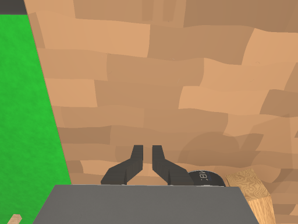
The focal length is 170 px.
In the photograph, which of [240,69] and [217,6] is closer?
[217,6]

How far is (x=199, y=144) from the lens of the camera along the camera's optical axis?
0.233 meters

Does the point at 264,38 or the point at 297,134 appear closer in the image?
the point at 264,38

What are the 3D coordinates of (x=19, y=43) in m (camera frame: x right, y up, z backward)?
(-0.764, 0.405, -0.997)

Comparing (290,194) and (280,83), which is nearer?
(280,83)

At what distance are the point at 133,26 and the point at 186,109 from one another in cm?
10.9

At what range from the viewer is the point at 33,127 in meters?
1.296

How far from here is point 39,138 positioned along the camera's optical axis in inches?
53.11

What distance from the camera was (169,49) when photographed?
17.1cm

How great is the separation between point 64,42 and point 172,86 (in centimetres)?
12.0

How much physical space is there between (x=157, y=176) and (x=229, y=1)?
9.38 inches

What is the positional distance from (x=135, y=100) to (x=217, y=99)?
9.7cm

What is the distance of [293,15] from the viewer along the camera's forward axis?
0.157 metres

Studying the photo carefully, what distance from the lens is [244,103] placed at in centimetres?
20.2

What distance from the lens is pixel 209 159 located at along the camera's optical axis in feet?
0.811

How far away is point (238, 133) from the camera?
0.224 metres

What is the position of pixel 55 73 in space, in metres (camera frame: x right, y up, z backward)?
(-0.102, 0.042, -0.183)
